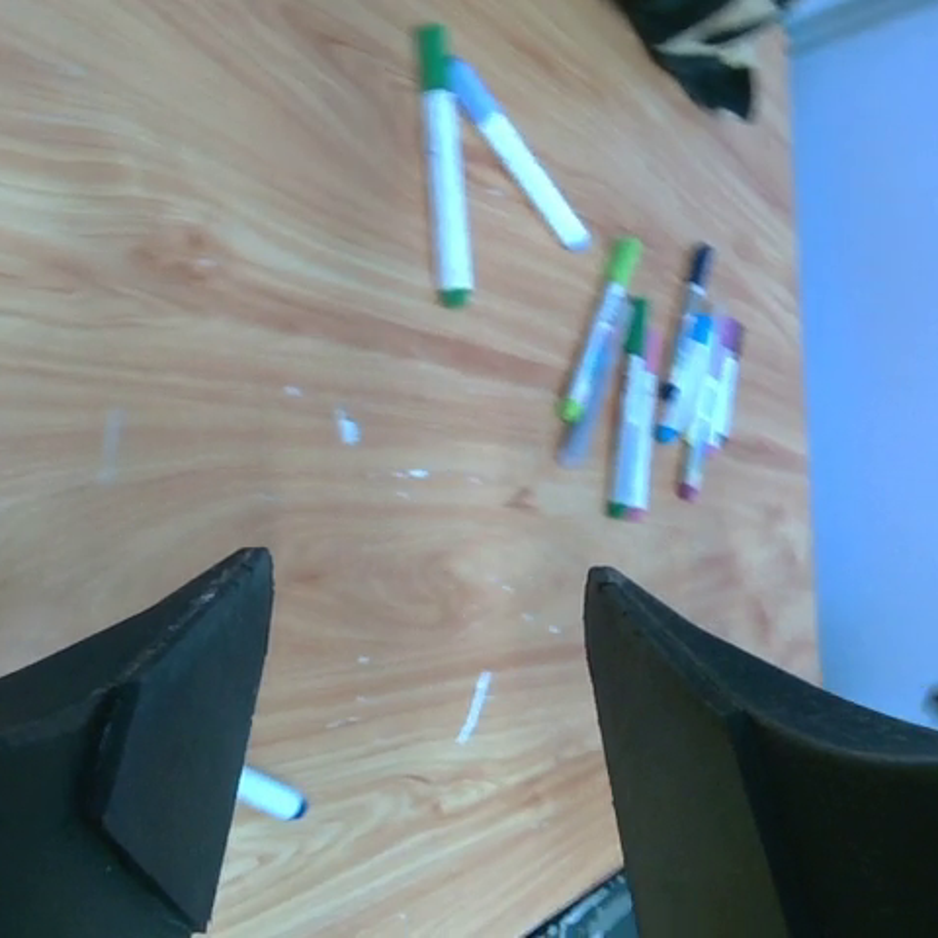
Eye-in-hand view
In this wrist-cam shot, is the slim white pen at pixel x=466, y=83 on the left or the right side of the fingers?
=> Right, I think.
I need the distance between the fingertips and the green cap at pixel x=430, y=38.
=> It measures 27.7 centimeters.
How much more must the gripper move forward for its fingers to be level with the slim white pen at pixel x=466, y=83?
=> About 27.7 centimeters along the axis.
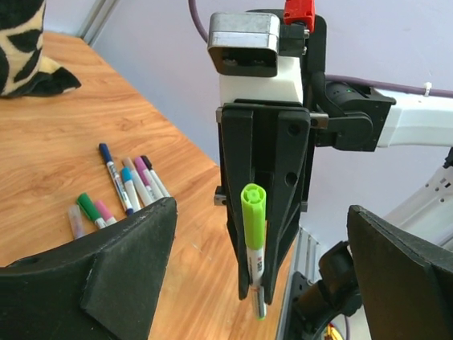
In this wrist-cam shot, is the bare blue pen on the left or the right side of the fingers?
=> Left, I think.
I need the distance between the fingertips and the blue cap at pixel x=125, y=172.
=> It measures 39.4 centimeters.
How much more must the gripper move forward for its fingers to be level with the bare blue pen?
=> About 24.8 centimeters along the axis.
